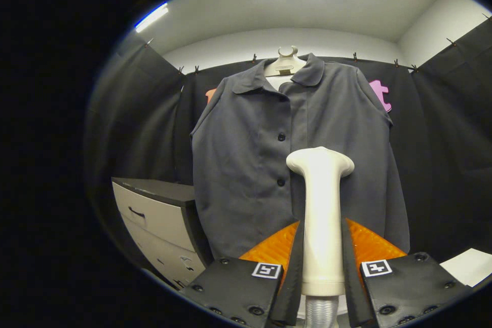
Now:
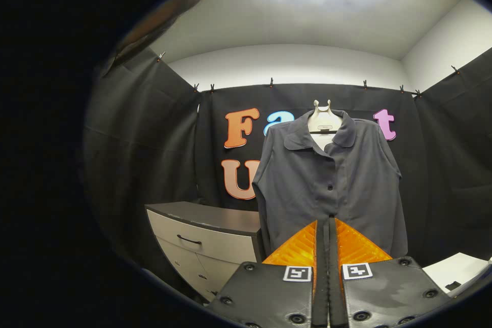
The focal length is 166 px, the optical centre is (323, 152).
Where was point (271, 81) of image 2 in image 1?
[254, 57]
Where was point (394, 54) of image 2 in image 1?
[390, 36]
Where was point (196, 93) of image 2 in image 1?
[181, 75]
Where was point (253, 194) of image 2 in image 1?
hidden
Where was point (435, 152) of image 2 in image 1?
[437, 129]
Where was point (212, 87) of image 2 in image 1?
[196, 69]
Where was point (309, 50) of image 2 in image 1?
[300, 33]
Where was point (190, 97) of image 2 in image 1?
[174, 79]
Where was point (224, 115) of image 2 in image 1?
[205, 92]
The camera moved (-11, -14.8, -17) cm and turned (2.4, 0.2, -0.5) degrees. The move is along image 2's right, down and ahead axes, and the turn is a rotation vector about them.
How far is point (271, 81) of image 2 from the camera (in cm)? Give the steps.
Same point in image 1: (254, 57)
Lens distortion: too large to triangulate
Estimated depth ~ 130.6 cm
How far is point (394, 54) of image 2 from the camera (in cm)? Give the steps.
Same point in image 1: (390, 36)
Lens distortion: too large to triangulate
Estimated depth ~ 212.3 cm
